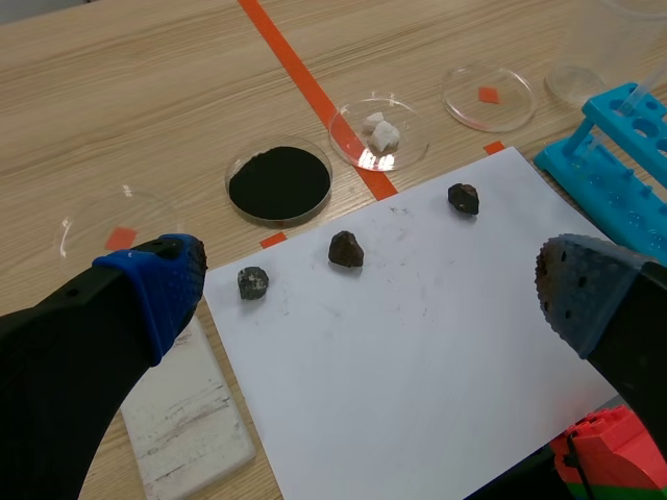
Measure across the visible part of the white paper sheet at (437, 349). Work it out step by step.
Real size ≈ 21.2 cm
Opposite edges: (377, 203), (491, 479)
Size in the image = √((491 − 377)² + (479 − 203)²) = 299 px
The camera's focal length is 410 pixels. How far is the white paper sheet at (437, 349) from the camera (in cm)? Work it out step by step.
Depth = focal length × real size / size in the image = 410 × 21.2 / 299 = 29.1 cm
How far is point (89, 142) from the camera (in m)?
0.367
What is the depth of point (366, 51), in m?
0.436
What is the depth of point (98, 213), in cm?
33.0
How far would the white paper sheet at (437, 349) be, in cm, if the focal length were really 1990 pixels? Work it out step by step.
Depth = focal length × real size / size in the image = 1990 × 21.2 / 299 = 141.1 cm
